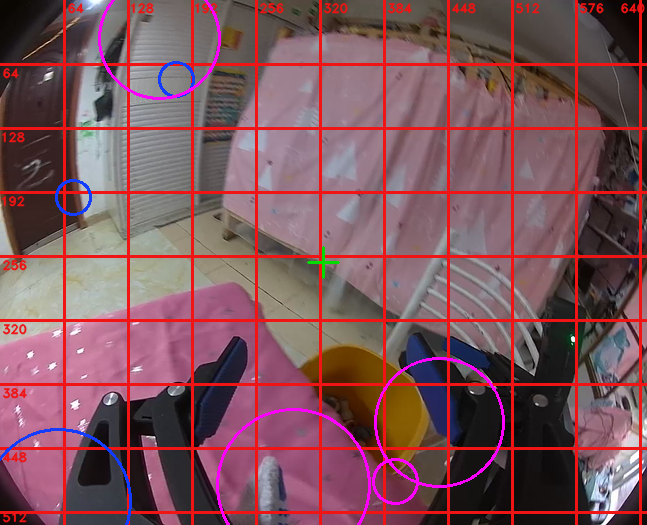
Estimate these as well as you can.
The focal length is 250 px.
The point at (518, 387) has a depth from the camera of 0.154m.
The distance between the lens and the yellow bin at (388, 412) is 0.425m.
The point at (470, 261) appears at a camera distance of 0.436m.
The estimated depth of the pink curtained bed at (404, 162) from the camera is 1.004m.
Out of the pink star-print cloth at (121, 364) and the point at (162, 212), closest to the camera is the pink star-print cloth at (121, 364).
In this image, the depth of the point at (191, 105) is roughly 1.341m.
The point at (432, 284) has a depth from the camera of 0.506m.
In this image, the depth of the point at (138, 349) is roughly 0.203m.
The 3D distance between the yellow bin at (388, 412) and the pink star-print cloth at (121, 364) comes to 0.453m.
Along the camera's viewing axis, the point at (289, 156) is 1.252m out.
